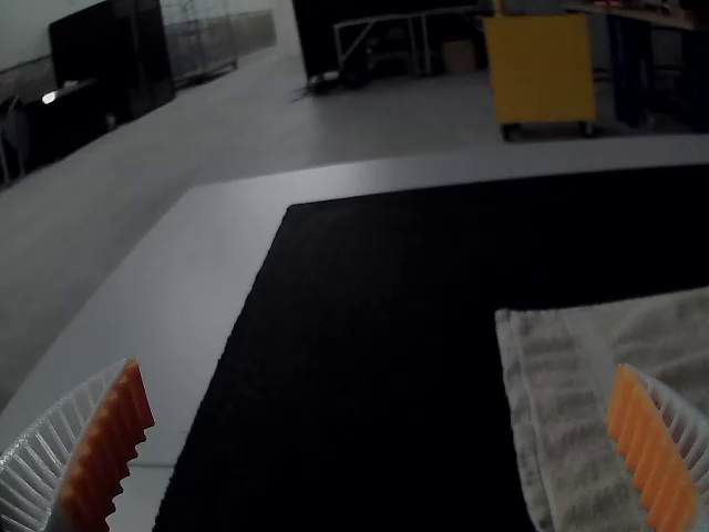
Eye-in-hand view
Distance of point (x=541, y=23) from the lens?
Roughly 3.616 m.
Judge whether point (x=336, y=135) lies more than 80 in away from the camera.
yes
